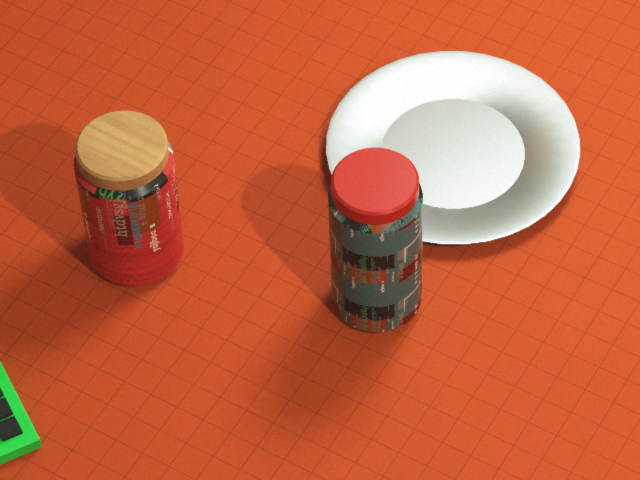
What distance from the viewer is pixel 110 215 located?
171.2cm

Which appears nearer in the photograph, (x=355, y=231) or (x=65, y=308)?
(x=355, y=231)

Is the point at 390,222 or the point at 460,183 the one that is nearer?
the point at 390,222

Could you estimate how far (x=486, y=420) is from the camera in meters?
1.70

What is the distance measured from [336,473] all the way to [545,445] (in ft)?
0.51

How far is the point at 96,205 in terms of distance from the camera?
1.71 metres

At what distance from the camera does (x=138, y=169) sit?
66.40 inches

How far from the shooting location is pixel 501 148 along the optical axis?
185.7 centimetres

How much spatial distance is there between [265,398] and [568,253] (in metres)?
0.27

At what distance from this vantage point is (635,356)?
173.1 cm

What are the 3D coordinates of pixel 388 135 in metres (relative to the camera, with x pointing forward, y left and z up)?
(1.869, -0.056, 0.086)

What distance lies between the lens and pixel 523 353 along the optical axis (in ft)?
5.70

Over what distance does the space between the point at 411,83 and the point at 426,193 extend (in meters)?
0.11

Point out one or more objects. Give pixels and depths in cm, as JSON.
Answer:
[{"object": "jar", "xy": [129, 198], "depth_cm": 169.5}]

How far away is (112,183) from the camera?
1.69m

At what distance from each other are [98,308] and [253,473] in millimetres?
197

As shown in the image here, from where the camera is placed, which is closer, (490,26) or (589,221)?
(589,221)

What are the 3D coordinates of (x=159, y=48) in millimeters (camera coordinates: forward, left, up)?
(1942, 137, 163)
